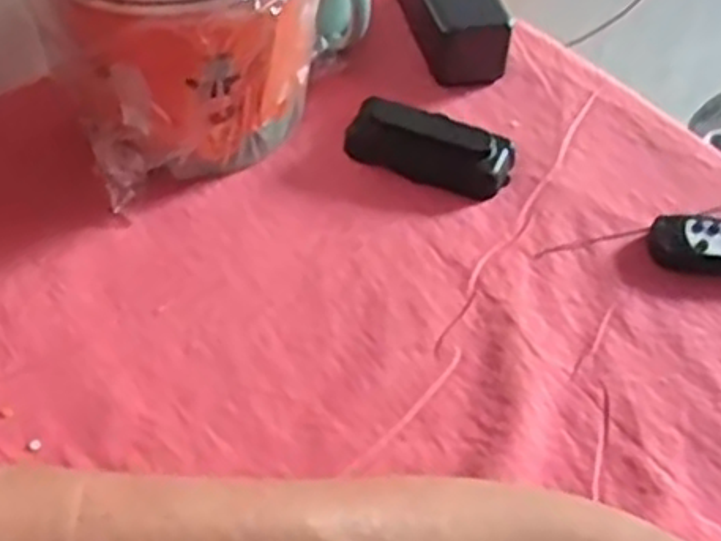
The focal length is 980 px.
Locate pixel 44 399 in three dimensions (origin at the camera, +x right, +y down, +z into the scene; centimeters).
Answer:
(-16.3, 6.7, 50.8)

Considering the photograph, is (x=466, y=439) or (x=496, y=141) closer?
(x=466, y=439)

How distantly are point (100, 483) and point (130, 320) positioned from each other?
269 millimetres

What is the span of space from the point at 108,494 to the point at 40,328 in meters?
0.281

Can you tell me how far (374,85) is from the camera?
704 mm

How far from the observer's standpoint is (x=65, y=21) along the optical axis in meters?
0.554

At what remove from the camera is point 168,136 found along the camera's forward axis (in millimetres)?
583

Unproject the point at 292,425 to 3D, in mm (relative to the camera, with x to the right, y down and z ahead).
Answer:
(-35, 79, 507)

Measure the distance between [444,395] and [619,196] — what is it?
20.6cm

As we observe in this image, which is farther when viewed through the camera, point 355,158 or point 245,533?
point 355,158

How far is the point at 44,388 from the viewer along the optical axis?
513 millimetres

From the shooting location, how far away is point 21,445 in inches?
19.21

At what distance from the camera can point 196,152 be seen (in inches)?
23.63

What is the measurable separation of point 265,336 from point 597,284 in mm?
199

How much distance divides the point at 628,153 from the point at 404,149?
0.155 metres

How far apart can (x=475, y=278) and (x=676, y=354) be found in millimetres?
121

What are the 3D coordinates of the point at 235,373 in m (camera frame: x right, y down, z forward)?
(-0.067, 0.055, 0.526)

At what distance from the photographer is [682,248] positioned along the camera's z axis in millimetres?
608

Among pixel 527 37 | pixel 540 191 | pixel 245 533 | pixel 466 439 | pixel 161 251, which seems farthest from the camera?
pixel 527 37

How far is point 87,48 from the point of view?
0.561 meters

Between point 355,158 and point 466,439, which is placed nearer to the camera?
point 466,439

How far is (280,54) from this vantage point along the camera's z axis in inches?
23.46

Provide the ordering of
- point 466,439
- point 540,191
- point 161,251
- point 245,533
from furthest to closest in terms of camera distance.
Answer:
point 540,191, point 161,251, point 466,439, point 245,533
